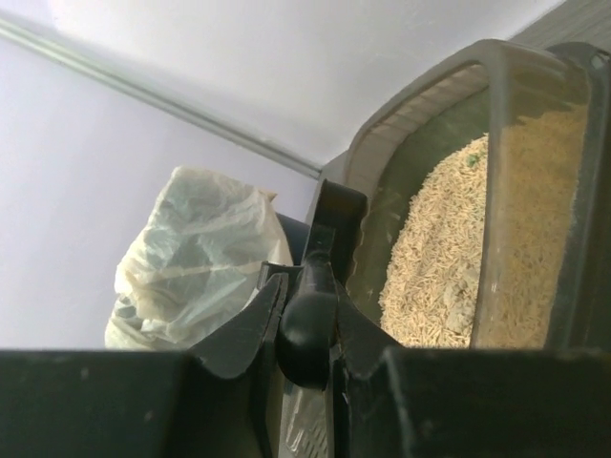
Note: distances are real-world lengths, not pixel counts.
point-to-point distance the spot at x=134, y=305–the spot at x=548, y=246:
35.4 cm
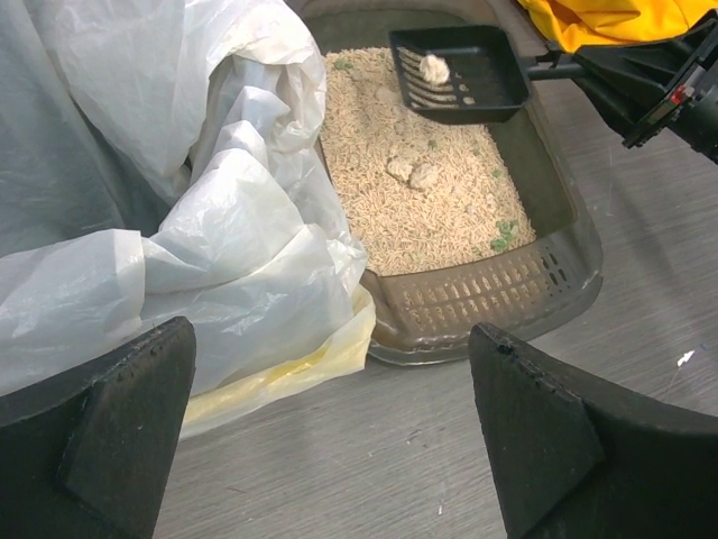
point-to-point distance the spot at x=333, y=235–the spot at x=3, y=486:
21.9 cm
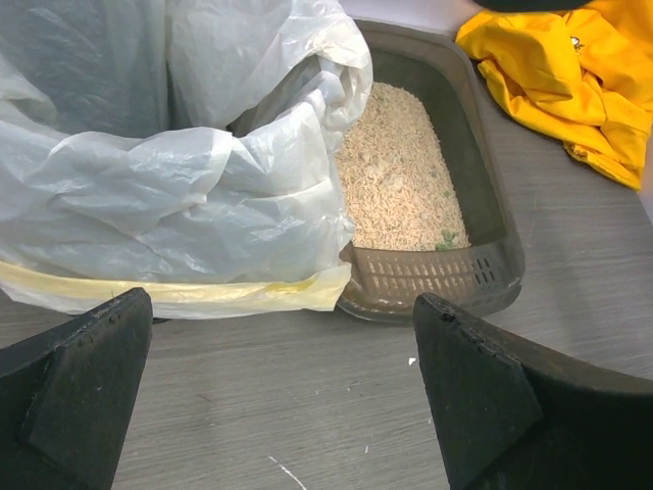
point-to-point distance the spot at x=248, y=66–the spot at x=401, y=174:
33.7 cm
